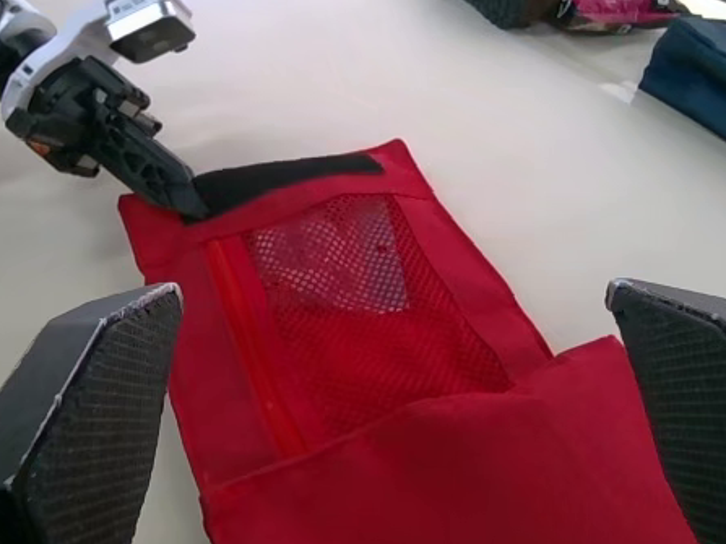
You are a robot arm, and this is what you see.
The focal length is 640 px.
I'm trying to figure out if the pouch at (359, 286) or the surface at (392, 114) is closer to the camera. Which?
pouch at (359, 286)
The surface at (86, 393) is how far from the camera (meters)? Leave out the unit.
0.066
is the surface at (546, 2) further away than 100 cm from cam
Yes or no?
no
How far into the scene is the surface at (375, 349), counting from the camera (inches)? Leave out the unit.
12.0
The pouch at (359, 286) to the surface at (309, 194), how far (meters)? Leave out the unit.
0.072
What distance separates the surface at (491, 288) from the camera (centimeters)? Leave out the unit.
34.8
